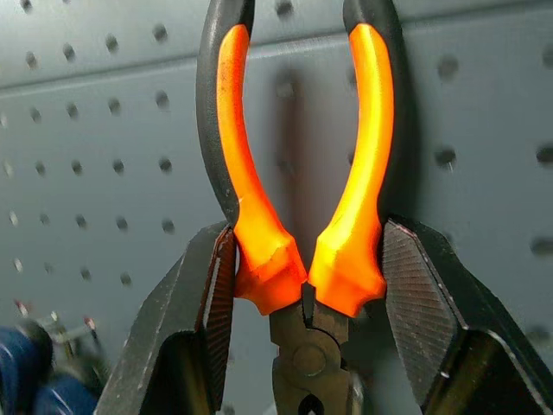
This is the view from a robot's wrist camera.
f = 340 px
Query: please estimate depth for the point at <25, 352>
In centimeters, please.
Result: ~13.7 cm
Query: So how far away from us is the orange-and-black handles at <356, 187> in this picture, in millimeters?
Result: ~85 mm
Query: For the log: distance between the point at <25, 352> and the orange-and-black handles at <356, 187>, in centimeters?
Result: ~14.5 cm
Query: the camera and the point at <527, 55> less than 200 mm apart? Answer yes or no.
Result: yes
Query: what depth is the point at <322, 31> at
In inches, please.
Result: ~4.0 in
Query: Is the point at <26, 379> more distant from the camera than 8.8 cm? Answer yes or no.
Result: yes
